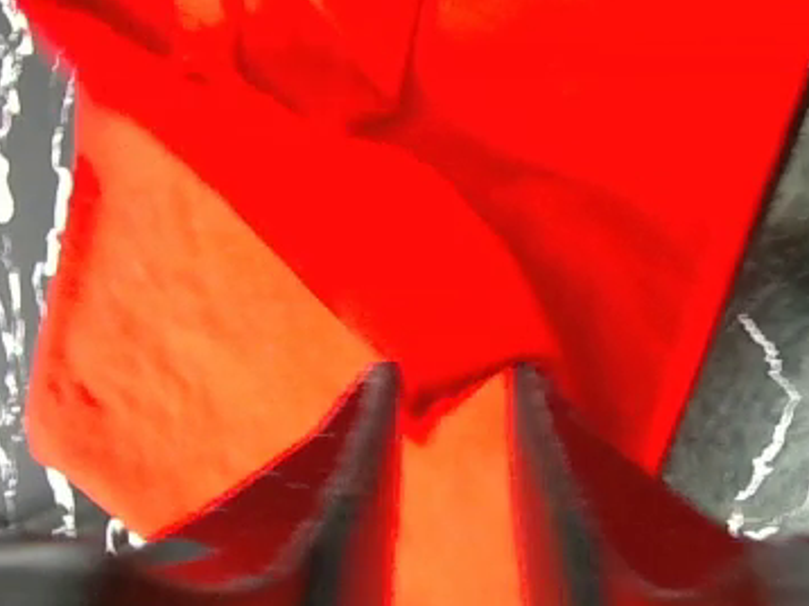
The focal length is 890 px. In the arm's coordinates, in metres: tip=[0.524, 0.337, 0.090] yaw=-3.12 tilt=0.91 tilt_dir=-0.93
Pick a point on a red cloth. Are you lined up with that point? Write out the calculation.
Red cloth: pixel (437, 21)
Spot straight below the gripper: (638, 304)
Error right in the image: about -0.051 m
Error up in the image: about 0.066 m
Image right, in the arm's axes = (cos(yaw), sin(yaw)) = (cos(-3.12), sin(-3.12)) = (-1.000, -0.022)
Image up, in the arm's axes = (-sin(yaw), cos(yaw)) = (0.022, -1.000)
Move = error right * image right + error up * image up = -0.051 * (-1.000, -0.022) + 0.066 * (0.022, -1.000) = (0.052, -0.065) m
New position = tip + move = (0.524, 0.337) + (0.052, -0.065) = (0.576, 0.272) m
Distance to move = sqrt(0.052^2 + (-0.065)^2) = 0.083 m
Lined up (within 0.02 m)? 0.083 >= 0.02, so no
